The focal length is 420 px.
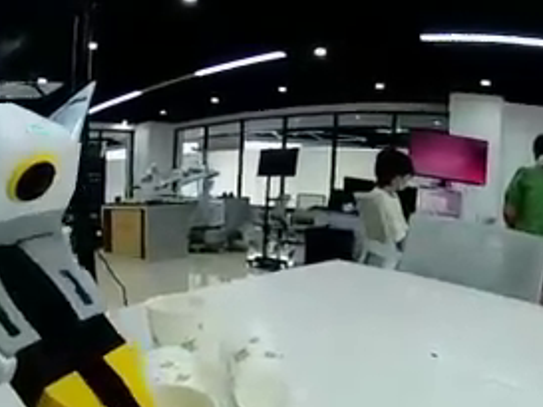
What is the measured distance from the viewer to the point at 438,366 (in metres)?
0.510

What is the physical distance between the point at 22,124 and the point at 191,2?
373.2cm

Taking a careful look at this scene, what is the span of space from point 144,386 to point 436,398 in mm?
367

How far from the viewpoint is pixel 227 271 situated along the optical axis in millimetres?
4378

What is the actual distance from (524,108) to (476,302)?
15.118 feet

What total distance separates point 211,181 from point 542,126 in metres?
4.211

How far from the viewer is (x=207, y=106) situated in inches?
223.03

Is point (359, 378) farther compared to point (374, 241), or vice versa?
point (374, 241)

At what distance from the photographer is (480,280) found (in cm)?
107.3

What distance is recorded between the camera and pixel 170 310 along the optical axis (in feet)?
1.419

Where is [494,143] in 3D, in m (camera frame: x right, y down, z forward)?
(2.571, -0.874, 4.460)

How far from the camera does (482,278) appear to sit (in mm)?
1073

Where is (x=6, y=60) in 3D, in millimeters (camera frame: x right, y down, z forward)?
(-2602, -1708, 3556)

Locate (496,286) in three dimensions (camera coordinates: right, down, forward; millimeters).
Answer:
(630, 194, 1040)

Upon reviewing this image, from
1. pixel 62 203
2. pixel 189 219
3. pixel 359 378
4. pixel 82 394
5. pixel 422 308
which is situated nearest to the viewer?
pixel 82 394

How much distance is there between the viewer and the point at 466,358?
0.542 meters

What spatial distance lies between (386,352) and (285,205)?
4695mm

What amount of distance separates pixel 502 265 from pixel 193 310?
3.115 ft

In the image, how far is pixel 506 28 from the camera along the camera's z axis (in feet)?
9.817

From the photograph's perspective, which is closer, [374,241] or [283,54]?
[374,241]

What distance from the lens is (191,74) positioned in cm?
474.9

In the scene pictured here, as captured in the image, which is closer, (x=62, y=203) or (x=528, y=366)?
(x=62, y=203)

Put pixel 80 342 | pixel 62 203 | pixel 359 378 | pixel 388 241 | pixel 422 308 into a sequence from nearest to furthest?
pixel 80 342 < pixel 62 203 < pixel 359 378 < pixel 422 308 < pixel 388 241
